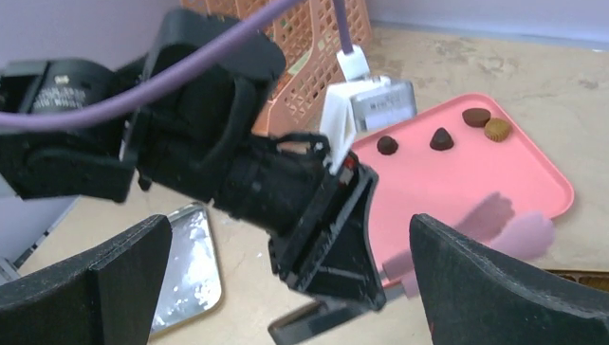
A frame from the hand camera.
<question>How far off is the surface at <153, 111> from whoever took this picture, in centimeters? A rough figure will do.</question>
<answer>22 cm.</answer>
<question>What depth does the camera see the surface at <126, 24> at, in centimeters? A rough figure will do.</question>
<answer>80 cm.</answer>
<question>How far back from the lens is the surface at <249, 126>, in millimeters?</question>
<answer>242 mm.</answer>
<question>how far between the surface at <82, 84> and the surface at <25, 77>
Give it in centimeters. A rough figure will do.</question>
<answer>3 cm.</answer>
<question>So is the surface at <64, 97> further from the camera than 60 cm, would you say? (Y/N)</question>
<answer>N.</answer>
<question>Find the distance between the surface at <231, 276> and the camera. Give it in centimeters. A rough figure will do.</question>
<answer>56 cm.</answer>
